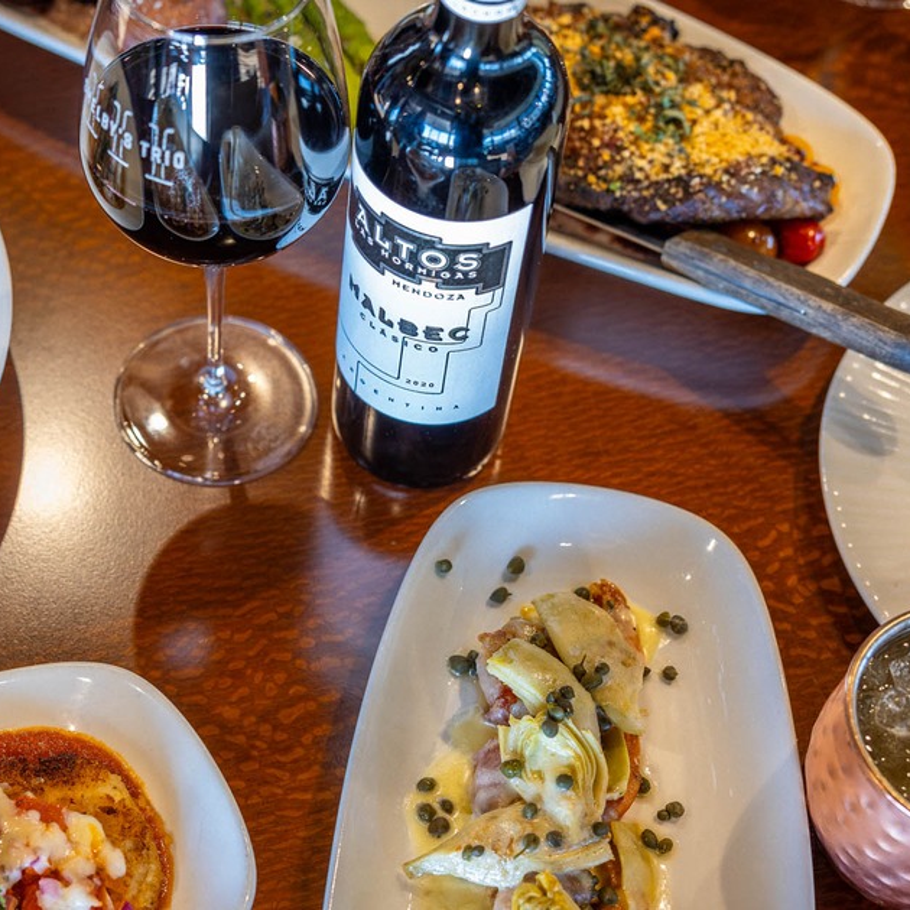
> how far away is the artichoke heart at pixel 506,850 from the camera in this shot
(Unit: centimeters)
65.2 cm
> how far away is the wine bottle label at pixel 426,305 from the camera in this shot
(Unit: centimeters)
68.8 cm
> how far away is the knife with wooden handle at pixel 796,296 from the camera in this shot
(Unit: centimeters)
79.4 cm
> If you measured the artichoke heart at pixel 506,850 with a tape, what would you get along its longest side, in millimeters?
74 mm
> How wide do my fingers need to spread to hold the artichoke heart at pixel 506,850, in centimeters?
2.9 cm
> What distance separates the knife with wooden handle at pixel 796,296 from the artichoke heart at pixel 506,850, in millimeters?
294 mm
